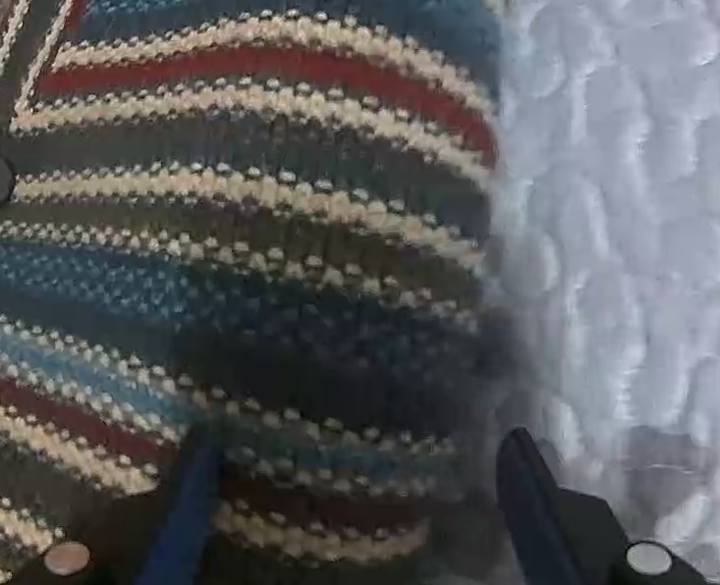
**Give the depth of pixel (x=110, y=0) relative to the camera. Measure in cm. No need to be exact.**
~17 cm

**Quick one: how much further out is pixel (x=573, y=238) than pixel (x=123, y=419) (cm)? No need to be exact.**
~4 cm

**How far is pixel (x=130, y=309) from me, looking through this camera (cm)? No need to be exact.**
~13 cm

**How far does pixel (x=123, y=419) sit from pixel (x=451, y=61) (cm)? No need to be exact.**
~11 cm

